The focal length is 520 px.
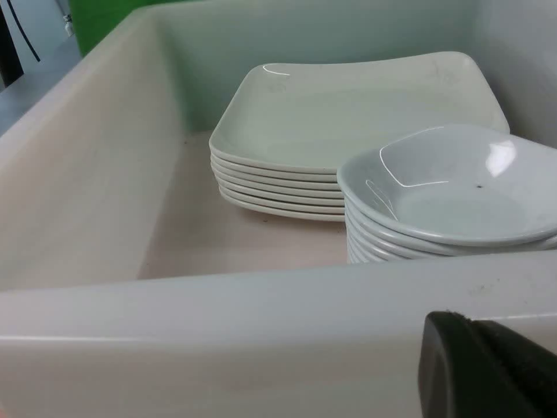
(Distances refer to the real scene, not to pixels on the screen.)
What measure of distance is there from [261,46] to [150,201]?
230 mm

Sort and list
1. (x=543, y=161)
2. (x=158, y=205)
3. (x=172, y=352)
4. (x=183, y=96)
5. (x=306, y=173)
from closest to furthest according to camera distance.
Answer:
(x=172, y=352), (x=543, y=161), (x=306, y=173), (x=158, y=205), (x=183, y=96)

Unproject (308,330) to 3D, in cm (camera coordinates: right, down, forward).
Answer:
(0.8, 3.4, 14.5)

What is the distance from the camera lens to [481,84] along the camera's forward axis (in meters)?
0.469

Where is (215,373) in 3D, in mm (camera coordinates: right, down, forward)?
(-18, 48, 152)

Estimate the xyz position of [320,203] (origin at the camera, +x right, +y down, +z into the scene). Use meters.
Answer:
(0.032, -0.004, 0.395)

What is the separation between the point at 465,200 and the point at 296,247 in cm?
14.3

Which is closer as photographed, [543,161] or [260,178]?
[543,161]

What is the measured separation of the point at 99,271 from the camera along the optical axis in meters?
0.345

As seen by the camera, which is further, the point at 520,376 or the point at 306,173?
the point at 306,173

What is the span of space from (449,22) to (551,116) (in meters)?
0.187

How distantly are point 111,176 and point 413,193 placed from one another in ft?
0.706

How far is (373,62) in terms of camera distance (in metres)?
0.551

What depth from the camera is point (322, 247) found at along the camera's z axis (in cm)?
40.5

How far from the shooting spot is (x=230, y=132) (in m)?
0.447

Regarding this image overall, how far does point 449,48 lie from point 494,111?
0.189 meters

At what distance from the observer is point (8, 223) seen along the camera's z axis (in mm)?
256

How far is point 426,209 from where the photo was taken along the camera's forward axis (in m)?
0.300

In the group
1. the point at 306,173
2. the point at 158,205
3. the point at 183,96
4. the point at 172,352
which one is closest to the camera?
the point at 172,352

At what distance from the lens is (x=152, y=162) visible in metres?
0.479

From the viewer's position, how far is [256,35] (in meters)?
0.574

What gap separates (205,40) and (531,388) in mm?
549

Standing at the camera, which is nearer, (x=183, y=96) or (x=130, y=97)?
(x=130, y=97)
